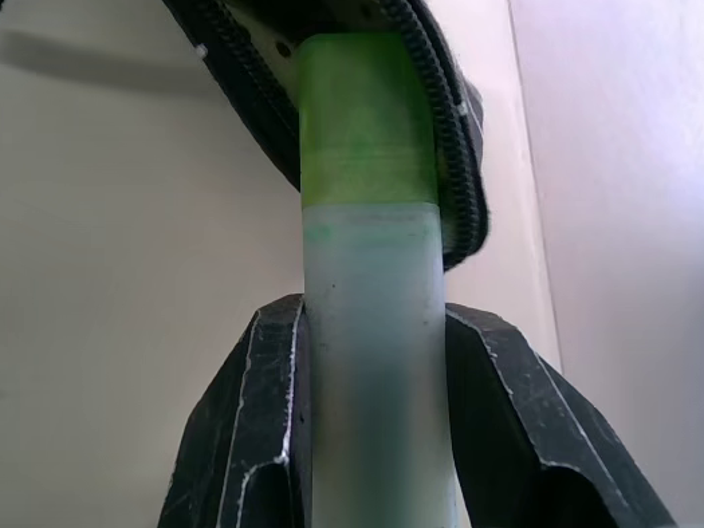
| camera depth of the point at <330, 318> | 0.09 m |
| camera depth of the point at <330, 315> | 0.09 m |
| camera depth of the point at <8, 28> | 0.12 m |
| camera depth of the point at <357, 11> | 0.09 m |
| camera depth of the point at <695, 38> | 0.31 m |
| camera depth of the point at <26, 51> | 0.12 m |
